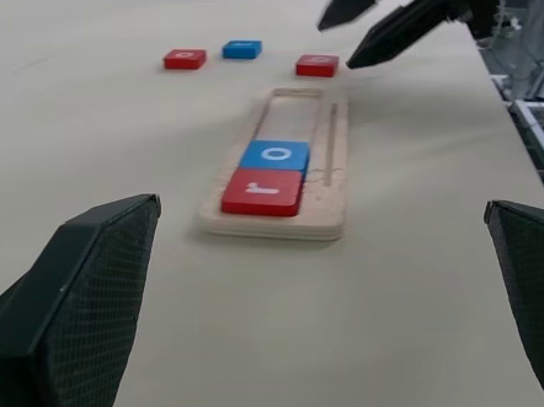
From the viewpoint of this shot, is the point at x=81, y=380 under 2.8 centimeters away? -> nope
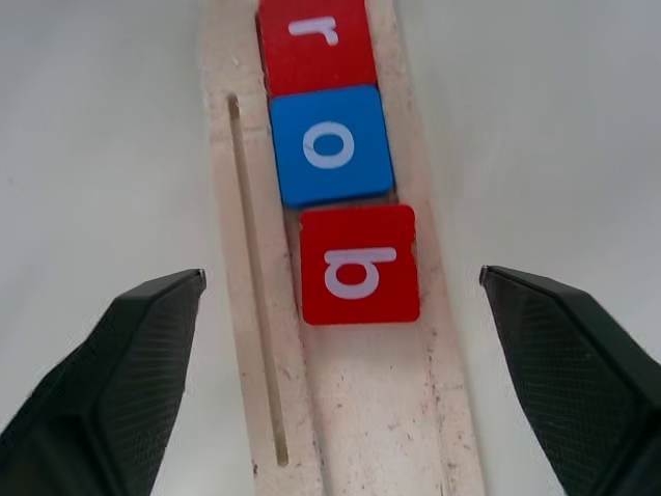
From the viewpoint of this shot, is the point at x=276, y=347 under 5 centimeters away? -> nope
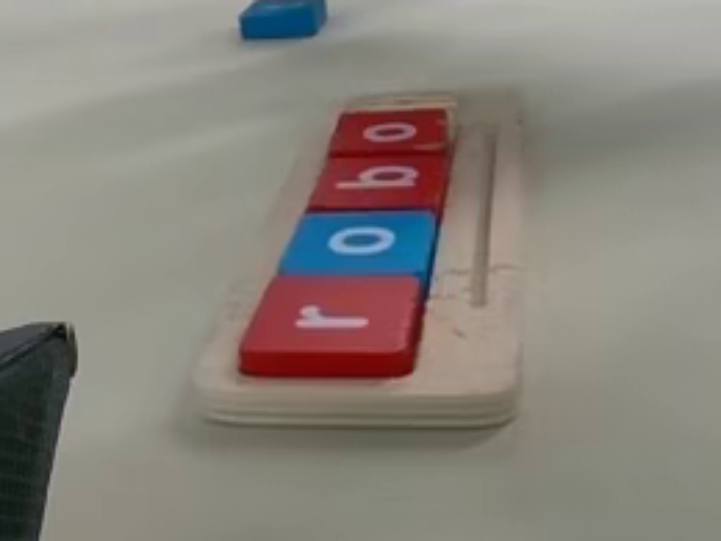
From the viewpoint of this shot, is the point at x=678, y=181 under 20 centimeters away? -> nope
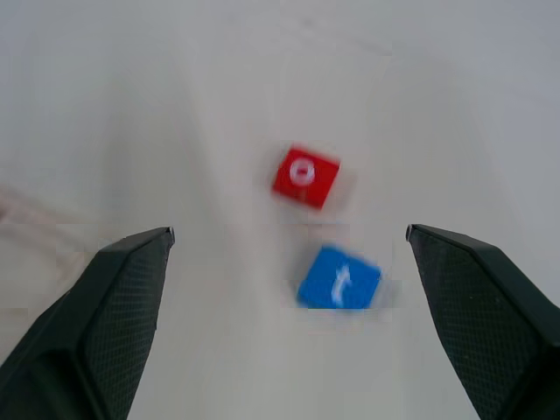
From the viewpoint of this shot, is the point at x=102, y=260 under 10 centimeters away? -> yep
